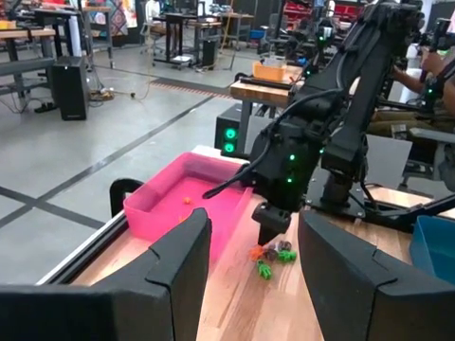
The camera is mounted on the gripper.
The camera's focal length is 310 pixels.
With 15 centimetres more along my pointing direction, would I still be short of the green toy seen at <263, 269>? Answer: yes
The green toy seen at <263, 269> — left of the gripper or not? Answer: no
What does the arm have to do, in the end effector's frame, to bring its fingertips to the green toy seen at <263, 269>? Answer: right 4.5 centimetres, down 26.5 centimetres and forward 32.3 centimetres
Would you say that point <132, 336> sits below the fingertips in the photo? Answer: yes
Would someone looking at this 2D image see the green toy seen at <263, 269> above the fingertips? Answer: no
